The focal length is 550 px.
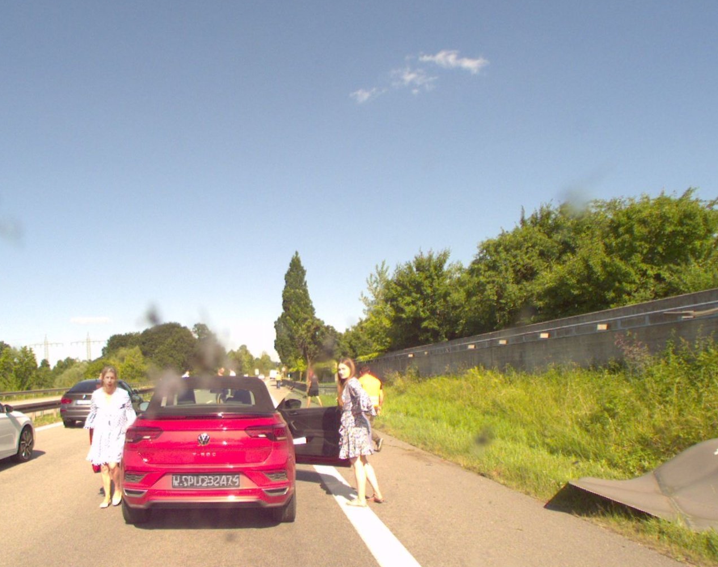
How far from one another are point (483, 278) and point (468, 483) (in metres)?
13.9

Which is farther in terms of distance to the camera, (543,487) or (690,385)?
(690,385)

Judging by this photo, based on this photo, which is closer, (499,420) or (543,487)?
(543,487)

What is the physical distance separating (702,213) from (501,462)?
9828 millimetres

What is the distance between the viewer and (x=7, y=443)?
7911 millimetres

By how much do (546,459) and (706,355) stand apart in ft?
11.6

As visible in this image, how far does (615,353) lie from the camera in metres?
14.4

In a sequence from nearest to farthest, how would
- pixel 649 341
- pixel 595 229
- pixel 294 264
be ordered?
pixel 649 341
pixel 595 229
pixel 294 264

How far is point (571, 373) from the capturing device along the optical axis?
14478 millimetres

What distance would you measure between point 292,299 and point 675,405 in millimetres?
53414

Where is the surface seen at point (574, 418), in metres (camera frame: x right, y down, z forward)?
(4.18, 2.75, 12.01)

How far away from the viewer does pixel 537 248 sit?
2162cm

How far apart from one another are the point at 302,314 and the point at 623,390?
2054 inches

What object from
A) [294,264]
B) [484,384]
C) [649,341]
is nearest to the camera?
[649,341]

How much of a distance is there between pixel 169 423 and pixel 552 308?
15684 mm

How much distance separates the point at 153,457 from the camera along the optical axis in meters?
4.74

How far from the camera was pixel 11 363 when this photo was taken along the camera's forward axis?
60045 millimetres

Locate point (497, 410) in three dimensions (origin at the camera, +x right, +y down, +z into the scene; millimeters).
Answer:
(3498, 3368, 15345)

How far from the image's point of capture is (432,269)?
29.4m

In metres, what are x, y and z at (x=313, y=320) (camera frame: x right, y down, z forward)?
(-4.66, 3.59, 53.69)

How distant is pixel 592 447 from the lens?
10.4 m

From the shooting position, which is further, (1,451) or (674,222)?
(674,222)

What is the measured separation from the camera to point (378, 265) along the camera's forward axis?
43.8m
